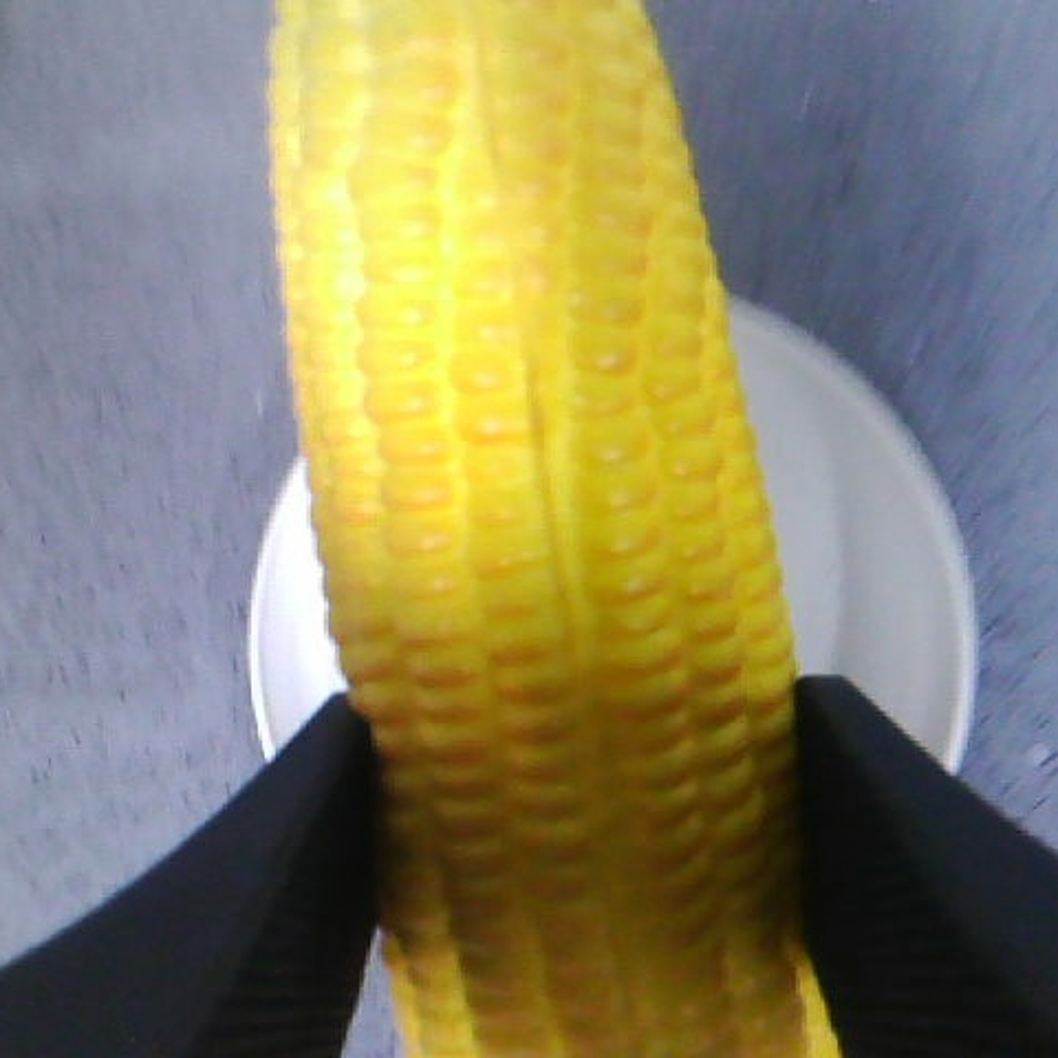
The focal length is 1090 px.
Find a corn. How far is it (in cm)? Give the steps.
Location: (538, 508)
Edge pixels: (325, 564), (761, 493)
Span in the image = √((761 - 325)² + (564 - 493)²) = 442 px
Real span ≈ 4.0 cm
Depth = focal length · real span / span in the image = 1090 · 4.0 / 442 = 9.9 cm
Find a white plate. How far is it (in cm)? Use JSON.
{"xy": [867, 534], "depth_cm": 26.8}
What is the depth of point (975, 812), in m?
0.08
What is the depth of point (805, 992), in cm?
8.8
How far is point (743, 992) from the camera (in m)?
0.09
